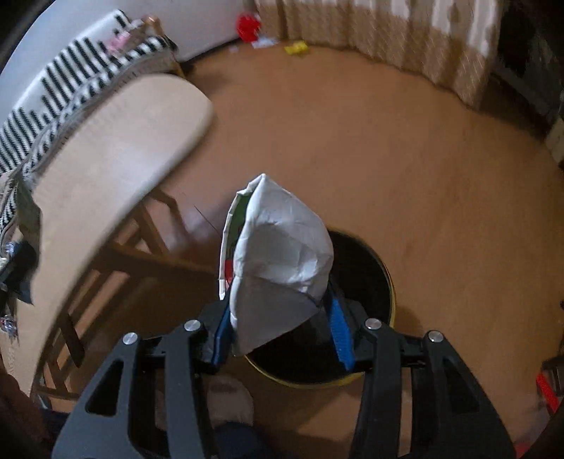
In this image, is point (256, 218) over 4 cm away from the camera? Write 1 for yes and 0 for no.
1
What distance separates point (108, 234) from the camera?
15.4 cm.
How far from point (326, 135) is the bin at (373, 275)? (Use "can't see it" if it's out of view.)
63.2 cm.
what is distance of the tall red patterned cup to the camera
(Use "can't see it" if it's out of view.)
can't see it
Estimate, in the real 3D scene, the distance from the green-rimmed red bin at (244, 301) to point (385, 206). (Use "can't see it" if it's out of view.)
can't see it
